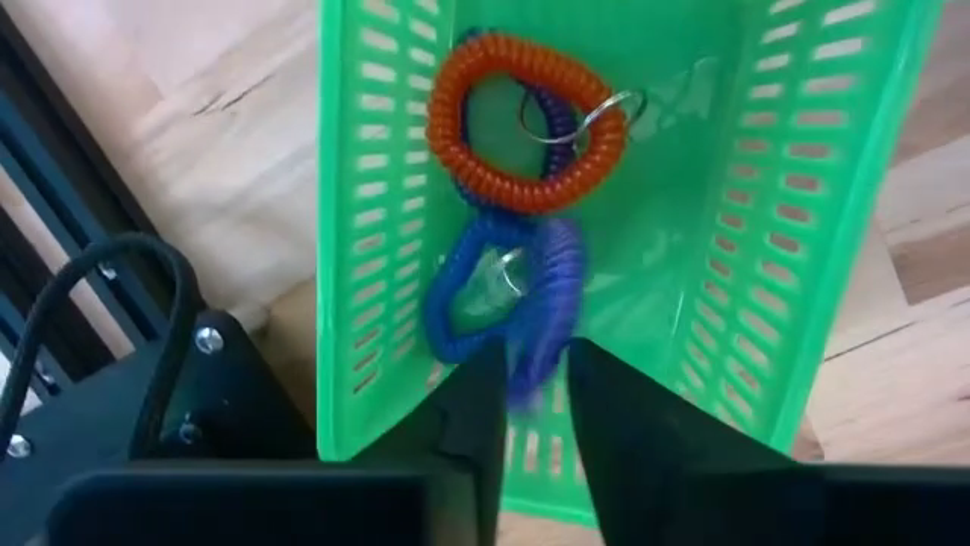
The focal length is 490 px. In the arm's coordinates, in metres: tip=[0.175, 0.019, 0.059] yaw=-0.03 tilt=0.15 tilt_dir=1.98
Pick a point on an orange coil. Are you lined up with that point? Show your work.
Orange coil: pixel (523, 122)
Spot straight below the gripper: (530, 300)
Offset right in the picture ≈ -0.003 m
Offset up in the picture ≈ 0.056 m
Picture right, in the arm's axes = (cos(yaw), sin(yaw)) = (cos(-0.03), sin(-0.03)) = (1.000, -0.030)
Picture up, in the arm's axes = (-sin(yaw), cos(yaw)) = (0.030, 1.000)
Move = offset right * picture right + offset up * picture up = -0.003 * (1.000, -0.030) + 0.056 * (0.030, 1.000) = (-0.001, 0.056) m
Goal = tip + move = (0.175, 0.019) + (-0.001, 0.056) = (0.174, 0.075) m
Distance to move = sqrt((-0.001)^2 + 0.056^2) = 0.056 m
Lined up (within 0.02 m)? 0.056 >= 0.02, so no
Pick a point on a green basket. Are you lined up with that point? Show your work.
Green basket: pixel (350, 228)
Spot straight below the gripper: (530, 300)
Offset right in the picture ≈ -0.044 m
Offset up in the picture ≈ 0.028 m
Picture right, in the arm's axes = (cos(yaw), sin(yaw)) = (cos(-0.03), sin(-0.03)) = (1.000, -0.030)
Picture up, in the arm's axes = (-sin(yaw), cos(yaw)) = (0.030, 1.000)
Move = offset right * picture right + offset up * picture up = -0.044 * (1.000, -0.030) + 0.028 * (0.030, 1.000) = (-0.043, 0.029) m
Goal = tip + move = (0.175, 0.019) + (-0.043, 0.029) = (0.132, 0.048) m
Distance to move = sqrt((-0.043)^2 + 0.029^2) = 0.052 m
Lined up (within 0.02 m)? 0.052 >= 0.02, so no
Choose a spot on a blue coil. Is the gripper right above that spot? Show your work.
Blue coil: pixel (456, 305)
Spot straight below the gripper: (530, 300)
Offset right in the picture ≈ -0.025 m
Offset up in the picture ≈ -0.004 m
Picture right, in the arm's axes = (cos(yaw), sin(yaw)) = (cos(-0.03), sin(-0.03)) = (1.000, -0.030)
Picture up, in the arm's axes = (-sin(yaw), cos(yaw)) = (0.030, 1.000)
Move = offset right * picture right + offset up * picture up = -0.025 * (1.000, -0.030) + (-0.004) * (0.030, 1.000) = (-0.025, -0.003) m
Goal = tip + move = (0.175, 0.019) + (-0.025, -0.003) = (0.150, 0.016) m
Distance to move = sqrt((-0.025)^2 + (-0.003)^2) = 0.025 m
Lined up (within 0.02 m)? 0.025 >= 0.02, so no
